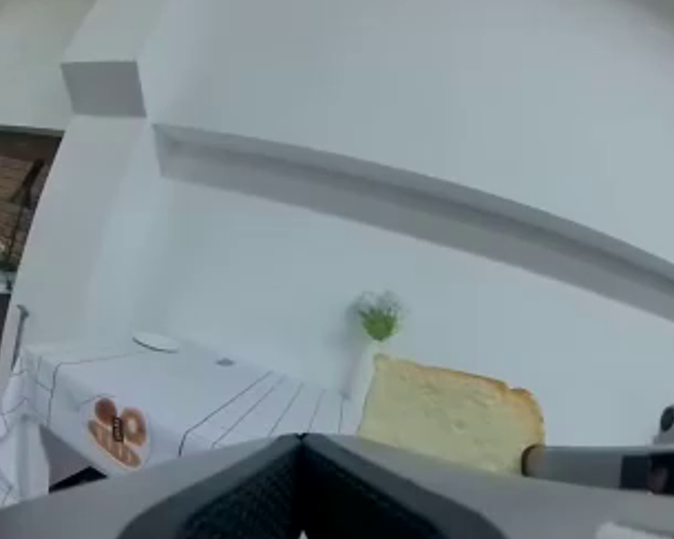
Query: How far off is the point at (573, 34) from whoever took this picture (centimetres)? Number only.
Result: 106.9
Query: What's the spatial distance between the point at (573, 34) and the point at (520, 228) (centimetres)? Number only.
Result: 87.6
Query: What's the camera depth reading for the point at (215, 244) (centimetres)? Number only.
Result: 116.8
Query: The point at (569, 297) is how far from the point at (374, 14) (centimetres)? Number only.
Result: 127.4
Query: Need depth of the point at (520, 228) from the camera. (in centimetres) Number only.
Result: 114.4
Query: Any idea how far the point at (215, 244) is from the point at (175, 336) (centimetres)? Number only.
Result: 37.7
